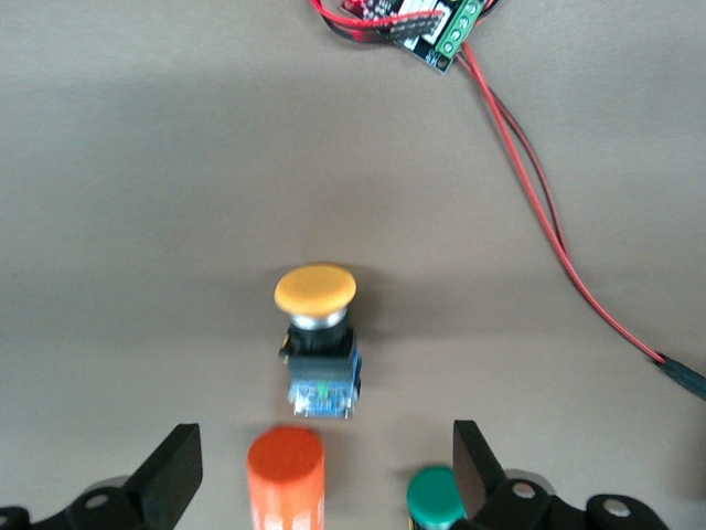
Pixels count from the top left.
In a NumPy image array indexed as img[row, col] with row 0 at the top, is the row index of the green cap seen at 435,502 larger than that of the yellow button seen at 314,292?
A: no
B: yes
B
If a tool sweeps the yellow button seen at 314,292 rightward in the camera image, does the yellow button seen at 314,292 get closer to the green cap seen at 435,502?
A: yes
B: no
A
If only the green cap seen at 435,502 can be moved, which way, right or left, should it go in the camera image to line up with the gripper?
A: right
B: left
B
